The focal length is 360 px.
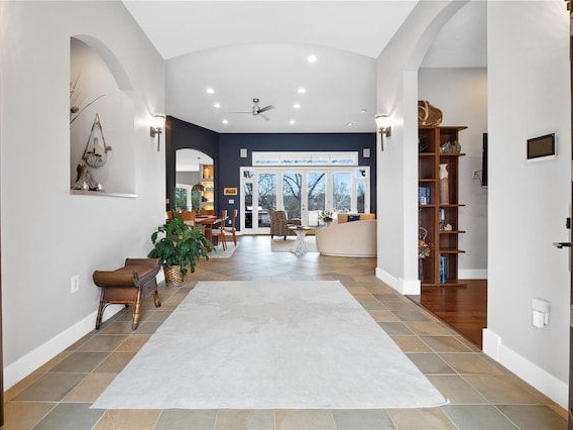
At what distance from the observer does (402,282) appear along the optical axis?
13.4 feet

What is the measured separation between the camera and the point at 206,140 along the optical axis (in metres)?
10.7

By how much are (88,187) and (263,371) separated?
8.29 ft

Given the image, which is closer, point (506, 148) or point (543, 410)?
point (543, 410)

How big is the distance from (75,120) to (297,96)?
15.7 ft

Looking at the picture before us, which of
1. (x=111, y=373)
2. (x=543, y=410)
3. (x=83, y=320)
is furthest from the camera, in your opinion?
(x=83, y=320)

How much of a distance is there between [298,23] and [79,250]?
10.8 feet

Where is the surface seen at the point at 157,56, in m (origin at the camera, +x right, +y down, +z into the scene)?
(-1.63, -2.02, 4.58)

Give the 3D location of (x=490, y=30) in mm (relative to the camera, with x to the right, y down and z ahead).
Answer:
(1328, -1198, 2401)

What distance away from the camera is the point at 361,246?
6870 millimetres

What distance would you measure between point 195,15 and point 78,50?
125 centimetres

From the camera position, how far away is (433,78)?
5.02 m

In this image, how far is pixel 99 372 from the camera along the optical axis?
2106mm

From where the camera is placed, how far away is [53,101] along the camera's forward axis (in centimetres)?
240

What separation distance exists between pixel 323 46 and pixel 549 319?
4384 millimetres

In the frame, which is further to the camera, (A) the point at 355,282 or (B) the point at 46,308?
(A) the point at 355,282

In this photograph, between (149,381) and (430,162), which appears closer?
(149,381)

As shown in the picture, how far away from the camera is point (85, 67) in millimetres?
3691

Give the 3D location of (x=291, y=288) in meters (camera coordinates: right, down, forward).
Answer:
(0.05, 0.86, 4.30)

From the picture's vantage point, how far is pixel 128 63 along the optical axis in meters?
3.64

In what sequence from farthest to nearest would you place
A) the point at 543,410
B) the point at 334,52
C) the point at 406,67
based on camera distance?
the point at 334,52, the point at 406,67, the point at 543,410

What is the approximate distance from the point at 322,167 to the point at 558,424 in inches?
416

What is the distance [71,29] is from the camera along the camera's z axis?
2602mm
